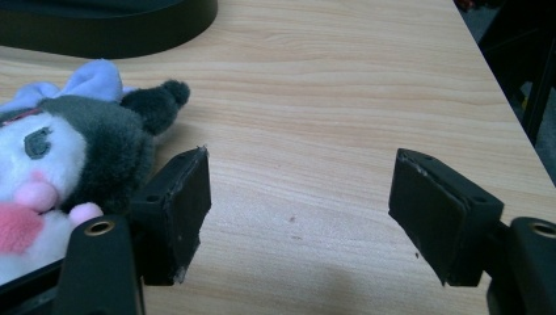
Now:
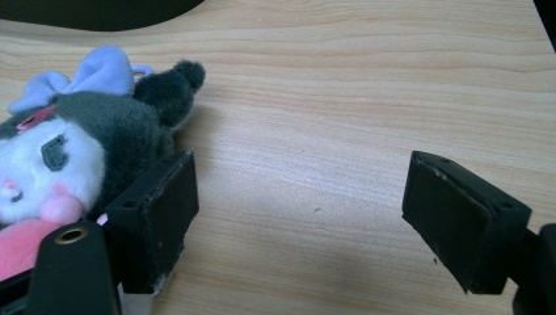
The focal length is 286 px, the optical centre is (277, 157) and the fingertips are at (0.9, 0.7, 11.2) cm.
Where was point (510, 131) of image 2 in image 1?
[469, 153]
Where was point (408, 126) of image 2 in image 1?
[378, 147]
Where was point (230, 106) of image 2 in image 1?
[211, 126]
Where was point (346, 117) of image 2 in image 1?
[321, 137]
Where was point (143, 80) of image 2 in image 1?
[131, 93]
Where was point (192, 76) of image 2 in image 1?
[177, 93]
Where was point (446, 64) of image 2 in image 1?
[410, 96]
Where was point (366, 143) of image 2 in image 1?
[339, 160]
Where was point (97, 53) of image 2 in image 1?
[90, 65]
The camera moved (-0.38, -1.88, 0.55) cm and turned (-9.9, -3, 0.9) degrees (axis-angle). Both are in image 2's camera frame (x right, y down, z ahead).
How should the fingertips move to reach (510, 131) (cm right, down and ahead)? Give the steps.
Match in image 1: (469, 153)
Lens distortion: small
Without the rotation = (469, 153) rotated by (9.9, 3, -0.9) degrees = (495, 98)
Parallax in y = 98 - 131 = -33 px
Pixels from centre = 98 - 157 = -59 px
Depth = (focal length * move down - pixels from centre * move ahead) / parallax = (286 * (-1.88) - (-59) * 0.55) / (-33) = (-537.68 - (-32.45)) / (-33) = -505.23 / (-33) = 15.3 cm
Right of the camera = (x - centre x) * depth / focal length = (510 - 277) * 15.3 / 286 = 12.5 cm
Down from the camera = (y - centre y) * depth / focal length = (131 - 157) * 15.3 / 286 = -1.4 cm
From the fingertips = (right, down, depth) - fingertips = (12.5, -1.4, 15.3) - (0.9, 0.7, 11.2) = (11.6, -2.1, 4.1) cm
Is that point where the fingertips would close? no
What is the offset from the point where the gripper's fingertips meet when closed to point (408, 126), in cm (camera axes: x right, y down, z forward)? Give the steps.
Match in image 1: (378, 147)
Lens distortion: small
Without the rotation = (378, 147) rotated by (9.9, 3, -0.9) degrees = (397, 94)
Parallax in y = 94 - 126 = -32 px
Pixels from centre = 94 - 157 = -63 px
Depth = (focal length * move down - pixels from centre * move ahead) / parallax = (286 * (-1.88) - (-63) * 0.55) / (-32) = (-537.68 - (-34.65)) / (-32) = -503.03 / (-32) = 15.7 cm
Right of the camera = (x - centre x) * depth / focal length = (408 - 277) * 15.7 / 286 = 7.2 cm
Down from the camera = (y - centre y) * depth / focal length = (126 - 157) * 15.7 / 286 = -1.7 cm
From the fingertips = (right, down, depth) - fingertips = (7.2, -1.7, 15.7) - (0.9, 0.7, 11.2) = (6.3, -2.4, 4.5) cm
Is that point where the fingertips would close? no
